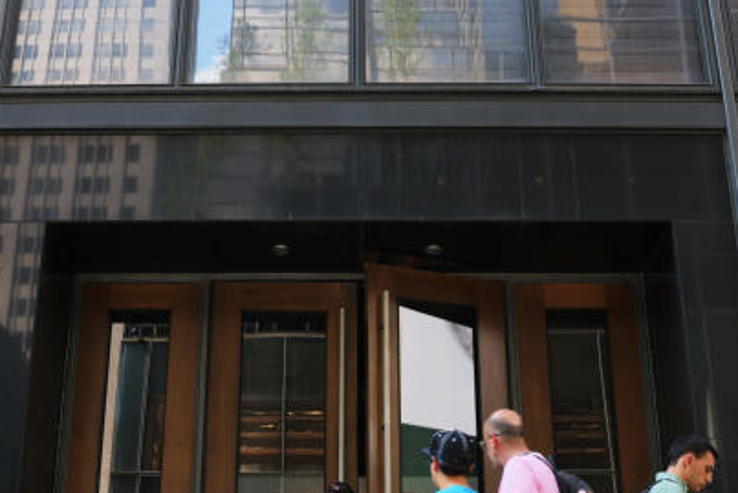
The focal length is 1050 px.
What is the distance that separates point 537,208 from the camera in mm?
7705

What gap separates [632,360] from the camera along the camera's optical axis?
8109 mm

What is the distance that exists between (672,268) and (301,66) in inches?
124

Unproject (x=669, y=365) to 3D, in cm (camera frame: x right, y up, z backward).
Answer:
(217, -86, -764)

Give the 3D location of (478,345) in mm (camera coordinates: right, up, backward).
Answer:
(838, -763, -8081)

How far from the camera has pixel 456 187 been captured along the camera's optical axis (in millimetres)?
7749

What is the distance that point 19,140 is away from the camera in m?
7.83

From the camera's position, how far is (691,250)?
7.61 metres

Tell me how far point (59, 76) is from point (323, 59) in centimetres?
203

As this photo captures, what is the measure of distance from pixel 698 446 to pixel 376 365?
290cm

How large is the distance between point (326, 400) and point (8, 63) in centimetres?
357

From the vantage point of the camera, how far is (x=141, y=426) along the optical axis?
26.0 feet

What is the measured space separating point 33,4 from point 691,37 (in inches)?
203

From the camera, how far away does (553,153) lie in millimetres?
7873

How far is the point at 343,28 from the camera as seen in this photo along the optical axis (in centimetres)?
828

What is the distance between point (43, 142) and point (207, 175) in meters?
1.27

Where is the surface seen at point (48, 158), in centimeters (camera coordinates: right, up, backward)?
(-238, 65, -778)

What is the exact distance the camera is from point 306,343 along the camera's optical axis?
822cm
